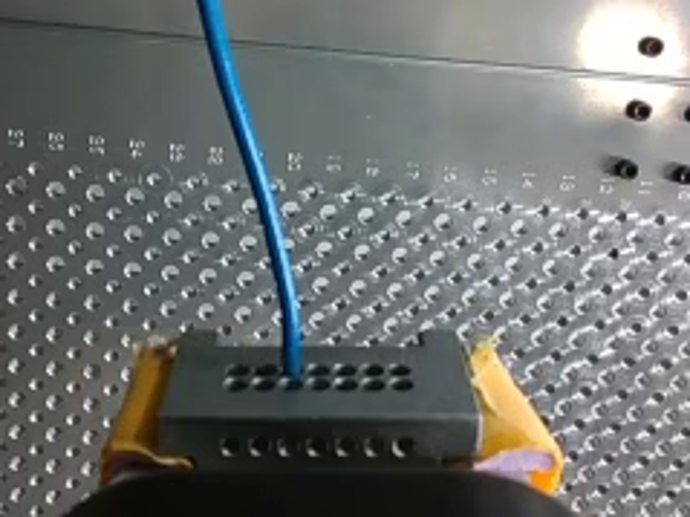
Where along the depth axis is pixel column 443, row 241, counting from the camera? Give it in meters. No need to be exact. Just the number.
0.46

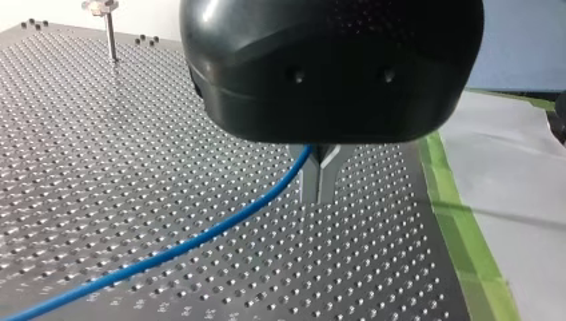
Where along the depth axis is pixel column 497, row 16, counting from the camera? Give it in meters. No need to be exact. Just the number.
1.11

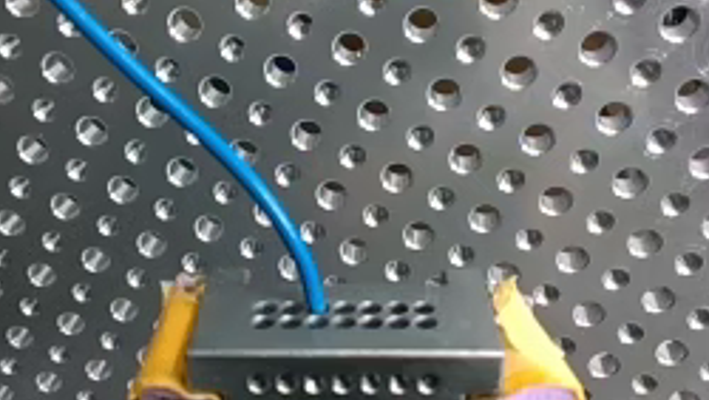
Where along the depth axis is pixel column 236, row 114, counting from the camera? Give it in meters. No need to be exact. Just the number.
0.24

